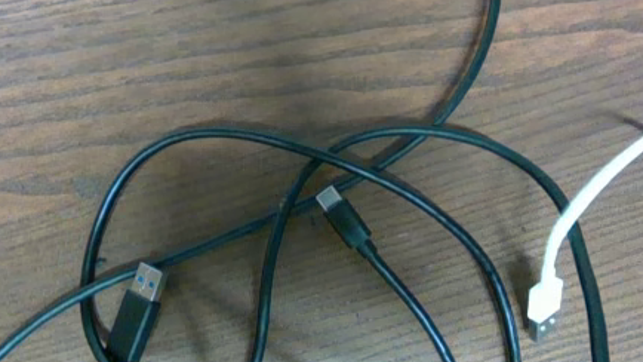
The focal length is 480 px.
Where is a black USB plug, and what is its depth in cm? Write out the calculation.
Position in the image: (135, 321)
Opposite edges: (120, 309), (155, 322)
Apparent size = √((155 - 120)² + (322 - 309)²) = 37 px
Physical size ≈ 1.5 cm
Distance from the camera = focal length · physical size / apparent size = 480 · 1.5 / 37 = 19.5 cm
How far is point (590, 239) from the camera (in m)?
0.203
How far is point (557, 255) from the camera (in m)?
0.202
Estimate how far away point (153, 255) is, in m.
0.200
